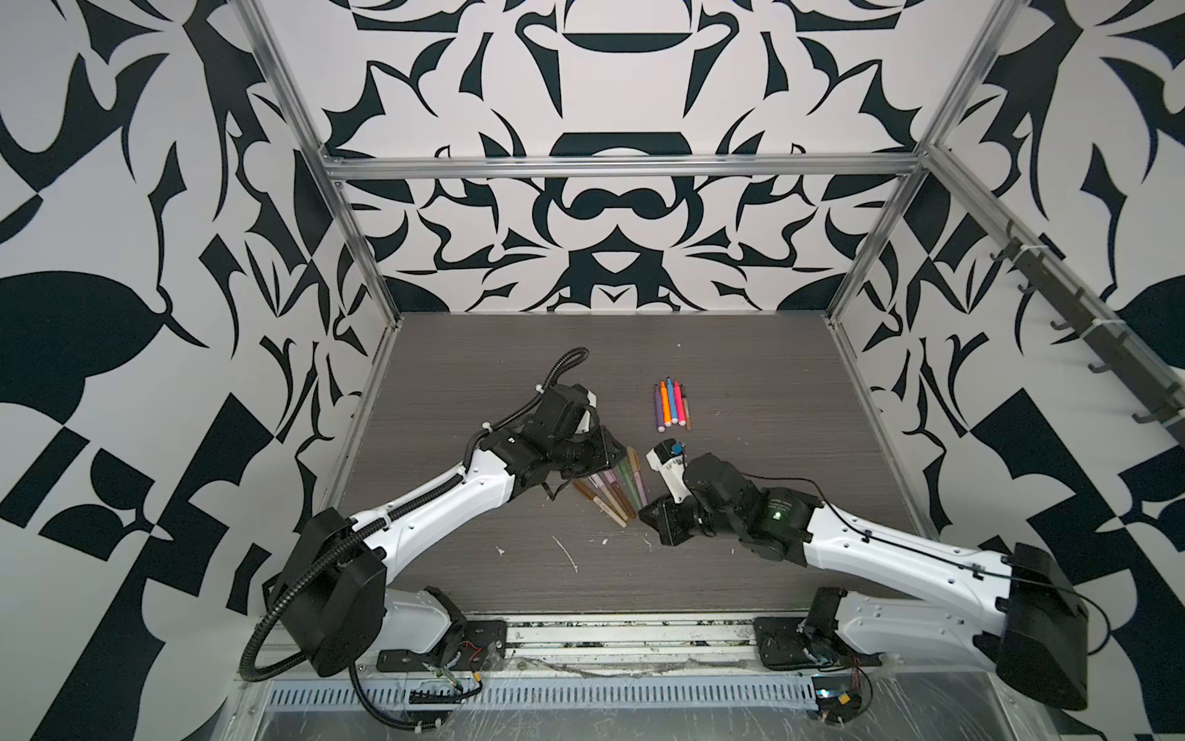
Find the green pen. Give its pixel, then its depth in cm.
(690, 394), 107.2 cm
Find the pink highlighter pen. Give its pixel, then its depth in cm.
(681, 420), 101.8 cm
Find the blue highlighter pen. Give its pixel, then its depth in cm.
(674, 417), 101.9 cm
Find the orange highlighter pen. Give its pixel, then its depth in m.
(666, 410), 1.029 m
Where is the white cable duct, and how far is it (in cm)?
(721, 693), 71.3 cm
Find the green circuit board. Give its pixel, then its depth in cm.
(838, 695), 71.8 cm
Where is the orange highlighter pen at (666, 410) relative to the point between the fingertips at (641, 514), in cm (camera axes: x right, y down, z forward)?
8.0, -14.4, 25.5
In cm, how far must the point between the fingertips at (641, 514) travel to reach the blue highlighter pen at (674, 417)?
29.4
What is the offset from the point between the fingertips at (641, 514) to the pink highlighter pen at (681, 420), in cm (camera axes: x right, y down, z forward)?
11.0, -12.5, 24.4
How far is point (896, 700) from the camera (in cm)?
70.6
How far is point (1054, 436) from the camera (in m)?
0.681
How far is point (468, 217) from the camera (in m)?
1.049
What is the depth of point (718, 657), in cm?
74.5
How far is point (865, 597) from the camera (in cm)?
62.8
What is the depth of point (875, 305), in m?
1.115
